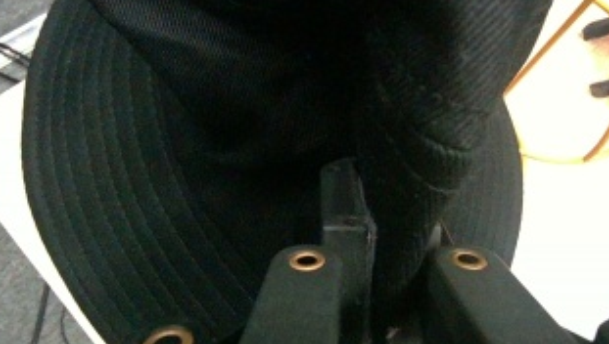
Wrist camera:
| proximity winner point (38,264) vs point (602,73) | point (38,264) |
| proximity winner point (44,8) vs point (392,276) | point (392,276) |
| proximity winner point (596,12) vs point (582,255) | point (582,255) |
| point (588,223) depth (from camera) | 44.0 cm |
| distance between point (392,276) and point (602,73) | 56.8 cm |
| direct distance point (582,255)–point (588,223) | 3.6 cm |
